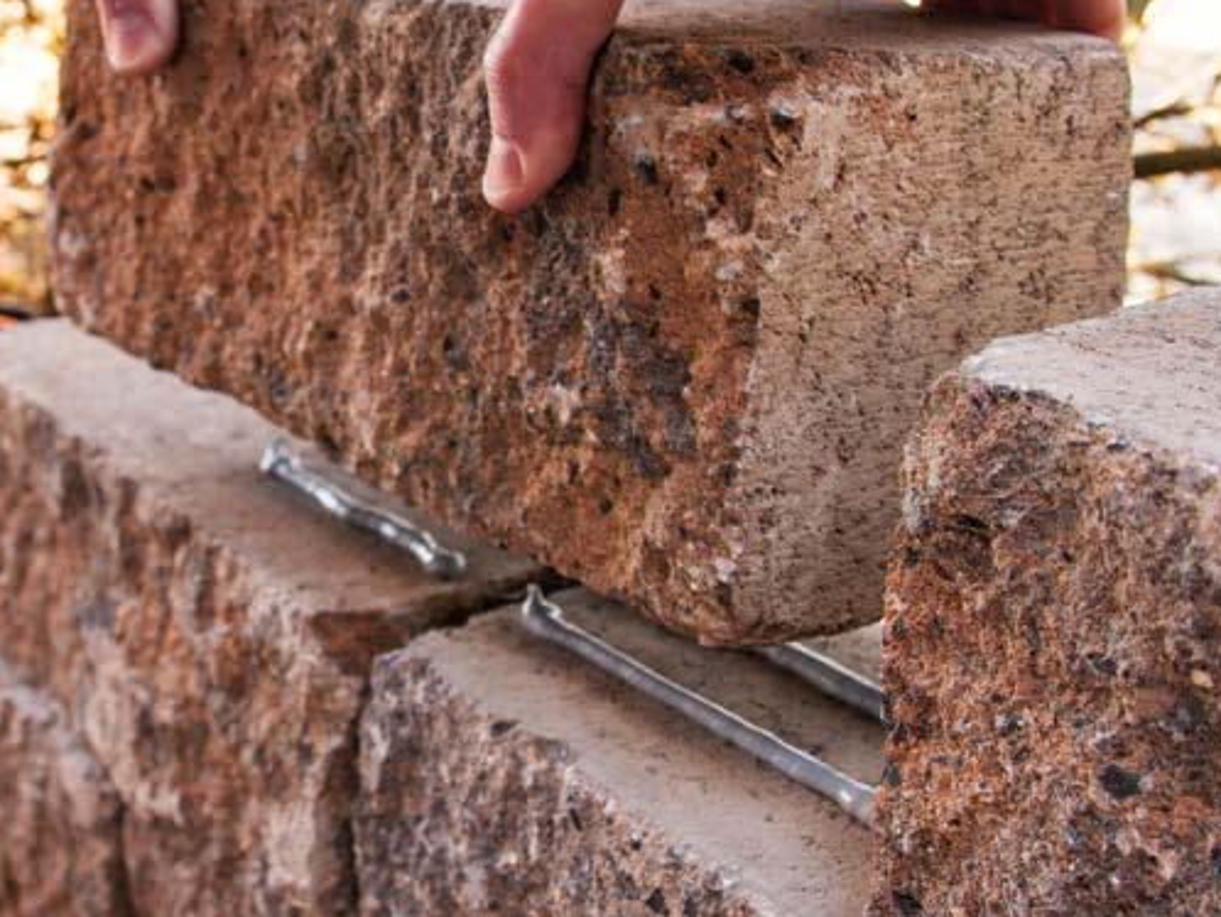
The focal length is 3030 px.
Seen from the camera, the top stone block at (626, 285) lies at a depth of 79.1 cm.
